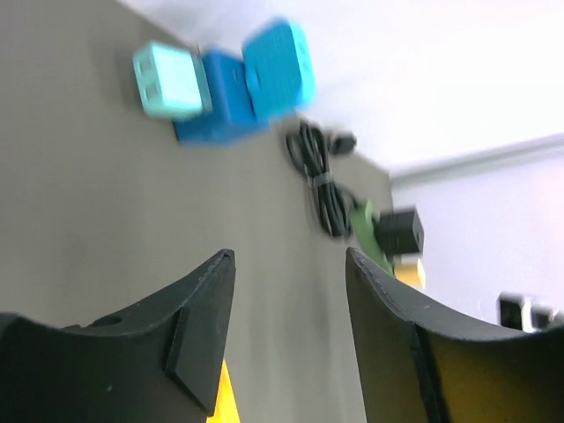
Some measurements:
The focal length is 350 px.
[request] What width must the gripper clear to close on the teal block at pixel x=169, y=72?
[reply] 4.9 centimeters
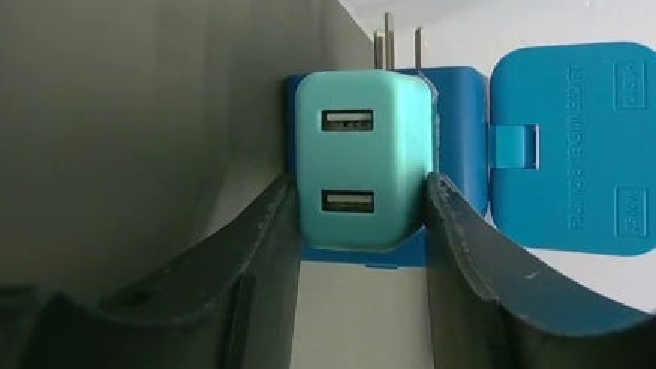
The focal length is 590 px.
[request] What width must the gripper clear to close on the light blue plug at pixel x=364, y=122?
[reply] 3.3 centimeters
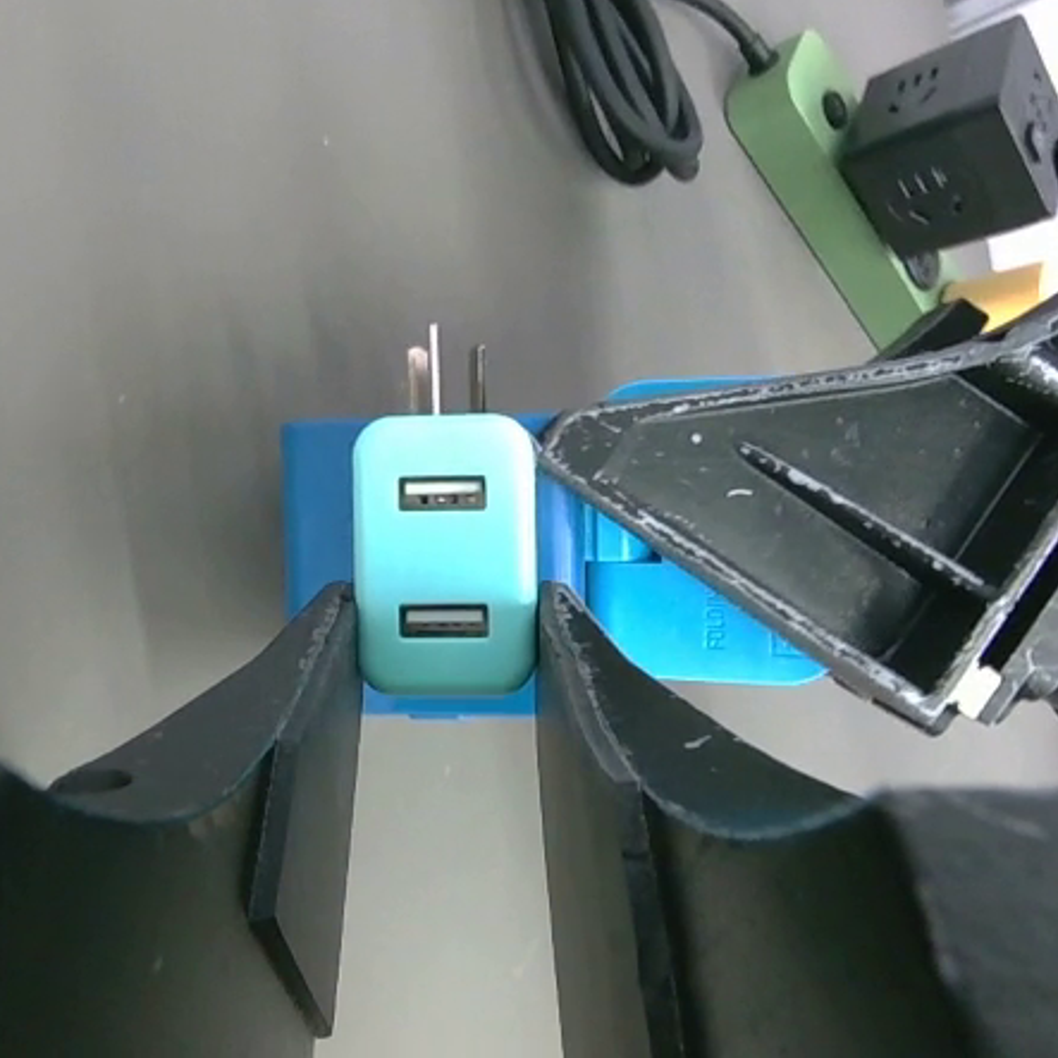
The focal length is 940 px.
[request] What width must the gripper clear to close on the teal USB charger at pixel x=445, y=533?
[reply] 2.5 centimeters
